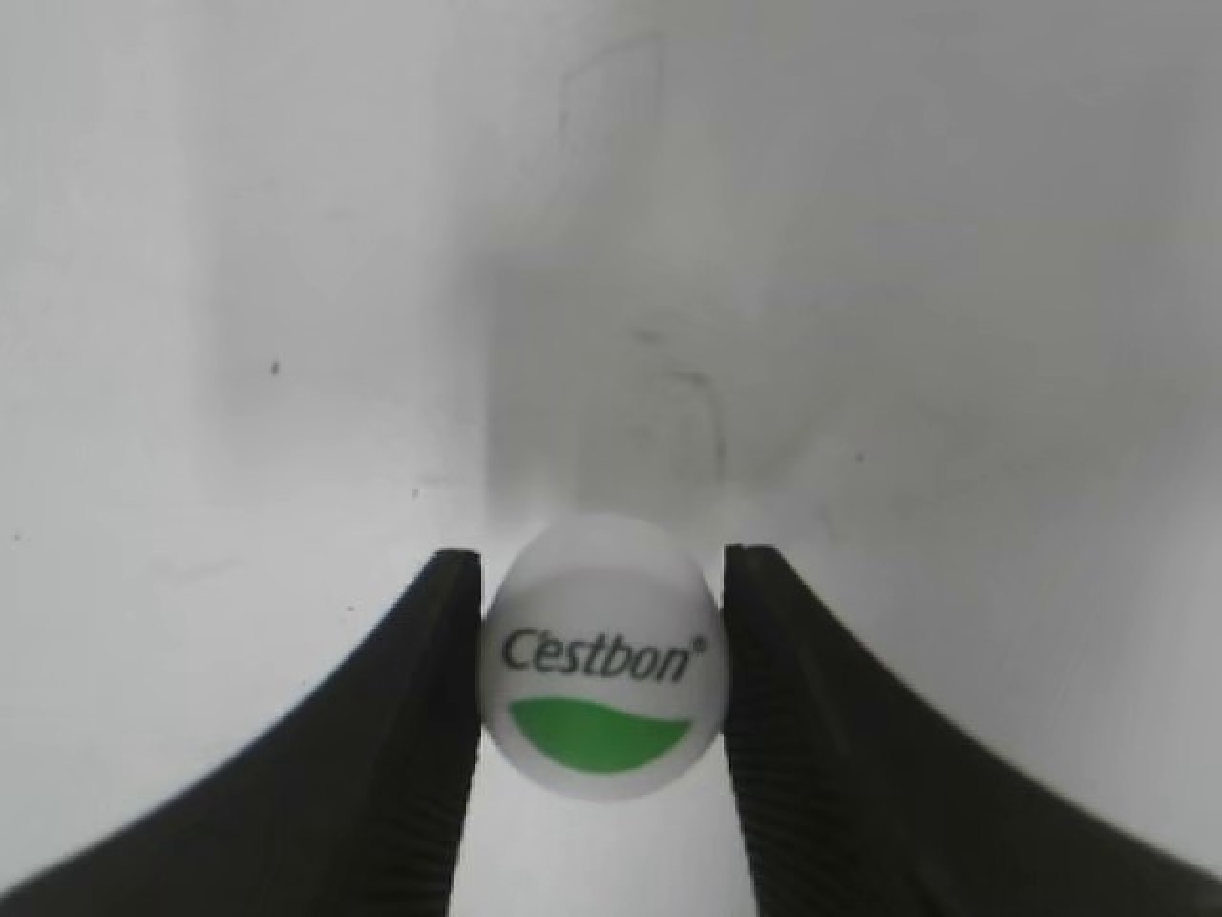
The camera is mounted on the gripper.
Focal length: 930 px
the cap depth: 0.110 m.
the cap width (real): 0.029 m.
